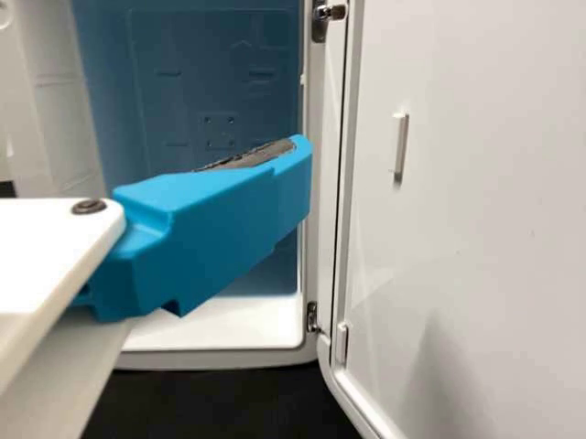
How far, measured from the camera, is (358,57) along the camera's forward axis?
261 millimetres

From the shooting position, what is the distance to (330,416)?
347 millimetres

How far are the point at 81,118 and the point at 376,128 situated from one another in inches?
10.87

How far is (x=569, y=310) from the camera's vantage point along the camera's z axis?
0.16 metres

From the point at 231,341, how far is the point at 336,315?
126 millimetres

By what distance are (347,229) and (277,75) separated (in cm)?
26.3

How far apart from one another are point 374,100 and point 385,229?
0.273 ft

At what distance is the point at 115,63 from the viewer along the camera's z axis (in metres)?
0.44

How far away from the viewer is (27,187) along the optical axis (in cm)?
33.2

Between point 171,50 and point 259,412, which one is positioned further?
point 171,50

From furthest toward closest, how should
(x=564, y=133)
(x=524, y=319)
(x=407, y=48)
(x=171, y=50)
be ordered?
1. (x=171, y=50)
2. (x=407, y=48)
3. (x=524, y=319)
4. (x=564, y=133)

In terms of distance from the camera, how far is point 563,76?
151mm

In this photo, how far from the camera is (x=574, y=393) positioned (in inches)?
6.45

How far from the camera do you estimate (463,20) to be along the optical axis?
188mm

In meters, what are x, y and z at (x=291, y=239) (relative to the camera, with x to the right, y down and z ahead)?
(0.003, 0.022, 0.465)

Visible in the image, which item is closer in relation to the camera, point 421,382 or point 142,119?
point 421,382

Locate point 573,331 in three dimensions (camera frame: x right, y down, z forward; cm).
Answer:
(11.4, 4.5, 16.1)

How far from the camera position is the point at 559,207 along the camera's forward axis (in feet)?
0.52

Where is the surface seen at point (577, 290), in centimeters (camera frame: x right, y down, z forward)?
(11.3, 2.8, 15.8)

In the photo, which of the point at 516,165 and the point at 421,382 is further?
the point at 421,382

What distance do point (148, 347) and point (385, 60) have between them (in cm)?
33.2

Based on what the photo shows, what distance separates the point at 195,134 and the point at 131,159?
0.08m

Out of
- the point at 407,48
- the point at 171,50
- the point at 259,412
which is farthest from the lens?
the point at 171,50
